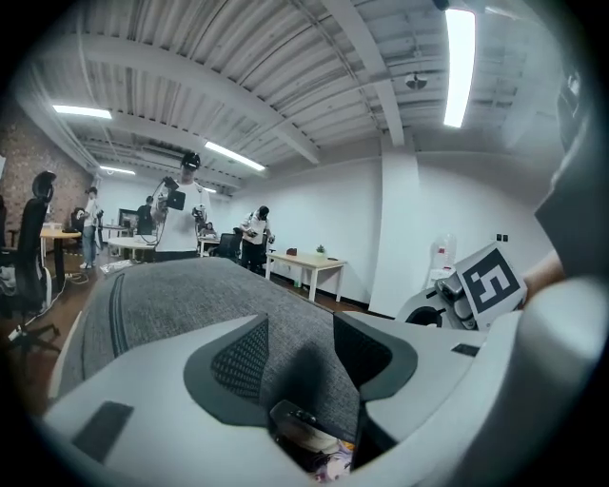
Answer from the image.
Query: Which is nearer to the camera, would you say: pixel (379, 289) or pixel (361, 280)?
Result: pixel (379, 289)
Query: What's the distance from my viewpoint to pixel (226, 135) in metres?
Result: 2.44
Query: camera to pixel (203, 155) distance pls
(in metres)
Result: 3.11
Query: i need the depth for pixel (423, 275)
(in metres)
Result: 1.68
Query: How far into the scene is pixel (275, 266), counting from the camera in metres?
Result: 3.65
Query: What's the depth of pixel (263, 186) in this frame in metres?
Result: 4.11
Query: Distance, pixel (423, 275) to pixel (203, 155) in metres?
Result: 5.43
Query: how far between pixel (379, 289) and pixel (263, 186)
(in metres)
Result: 3.95
